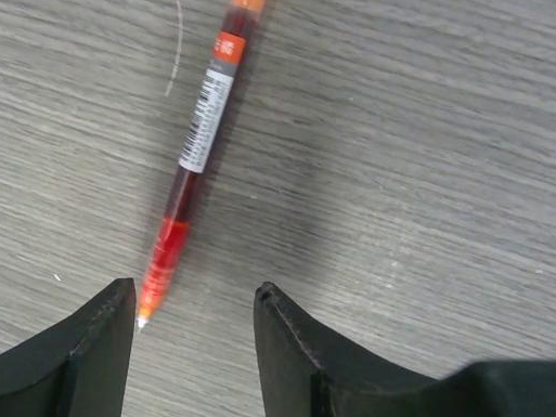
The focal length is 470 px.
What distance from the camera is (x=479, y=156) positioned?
0.481 feet

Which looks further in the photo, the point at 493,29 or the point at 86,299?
the point at 86,299

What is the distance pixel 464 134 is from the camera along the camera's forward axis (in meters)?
0.14

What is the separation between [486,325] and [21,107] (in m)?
0.17

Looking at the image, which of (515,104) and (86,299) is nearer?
(515,104)

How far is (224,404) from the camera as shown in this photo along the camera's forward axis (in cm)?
17.7

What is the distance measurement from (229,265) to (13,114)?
88mm

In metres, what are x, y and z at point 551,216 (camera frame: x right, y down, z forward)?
(0.079, 0.003, 0.152)

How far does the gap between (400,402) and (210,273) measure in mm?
120

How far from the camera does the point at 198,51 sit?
0.14 m

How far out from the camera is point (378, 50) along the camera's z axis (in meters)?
0.14

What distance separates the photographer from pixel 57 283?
0.16 meters

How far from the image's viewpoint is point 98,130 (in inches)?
5.74

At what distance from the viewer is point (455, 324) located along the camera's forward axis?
0.16m

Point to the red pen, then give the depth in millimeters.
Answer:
(202, 142), 140 millimeters

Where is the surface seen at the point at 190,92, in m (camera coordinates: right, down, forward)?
(-0.027, -0.035, 0.142)

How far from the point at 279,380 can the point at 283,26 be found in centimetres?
9.6
